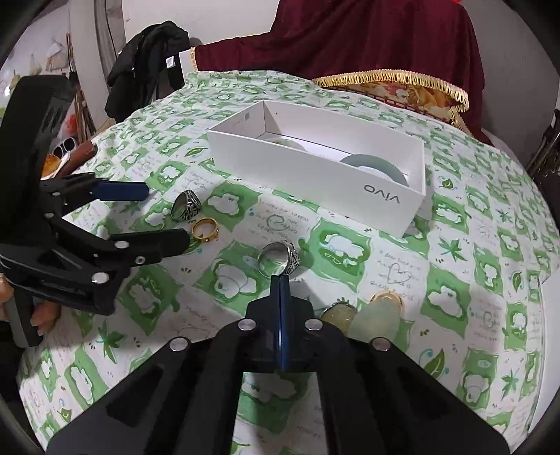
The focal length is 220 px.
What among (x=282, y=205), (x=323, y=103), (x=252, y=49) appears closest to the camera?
(x=282, y=205)

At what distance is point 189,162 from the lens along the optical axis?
0.216 m

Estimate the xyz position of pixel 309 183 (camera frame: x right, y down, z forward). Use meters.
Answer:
(0.023, -0.035, 0.159)

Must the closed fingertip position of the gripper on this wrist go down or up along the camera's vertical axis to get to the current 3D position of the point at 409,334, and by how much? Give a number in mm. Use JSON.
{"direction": "down", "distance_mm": 27}

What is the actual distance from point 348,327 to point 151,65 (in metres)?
1.143

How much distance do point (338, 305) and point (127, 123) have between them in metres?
0.512

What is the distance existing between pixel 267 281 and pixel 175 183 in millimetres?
139

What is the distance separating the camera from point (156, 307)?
118 millimetres

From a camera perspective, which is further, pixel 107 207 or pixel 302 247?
pixel 107 207

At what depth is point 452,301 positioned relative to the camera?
10.8 cm

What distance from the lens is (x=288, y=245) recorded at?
146 mm

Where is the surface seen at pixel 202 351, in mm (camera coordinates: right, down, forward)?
(-25, 41, 61)

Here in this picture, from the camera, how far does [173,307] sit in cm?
11.9

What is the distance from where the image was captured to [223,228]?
0.520ft

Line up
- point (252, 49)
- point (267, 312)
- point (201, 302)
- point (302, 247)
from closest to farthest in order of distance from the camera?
1. point (267, 312)
2. point (201, 302)
3. point (302, 247)
4. point (252, 49)

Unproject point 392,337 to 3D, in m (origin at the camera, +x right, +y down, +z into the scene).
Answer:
(0.061, 0.059, 0.094)

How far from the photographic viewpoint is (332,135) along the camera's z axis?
212 mm

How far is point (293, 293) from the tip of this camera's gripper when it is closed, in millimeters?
9

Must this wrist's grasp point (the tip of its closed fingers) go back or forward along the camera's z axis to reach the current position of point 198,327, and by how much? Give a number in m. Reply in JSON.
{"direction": "back", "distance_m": 0.018}

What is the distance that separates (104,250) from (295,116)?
0.731 ft

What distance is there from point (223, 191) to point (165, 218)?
0.057m

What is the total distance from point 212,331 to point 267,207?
10.1 centimetres

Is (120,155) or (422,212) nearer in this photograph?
(422,212)

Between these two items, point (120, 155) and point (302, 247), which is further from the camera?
point (120, 155)

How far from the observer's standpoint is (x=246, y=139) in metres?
0.159

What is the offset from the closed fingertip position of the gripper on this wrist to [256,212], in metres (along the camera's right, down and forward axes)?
(-0.018, -0.049, 0.037)

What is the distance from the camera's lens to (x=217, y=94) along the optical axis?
0.408m
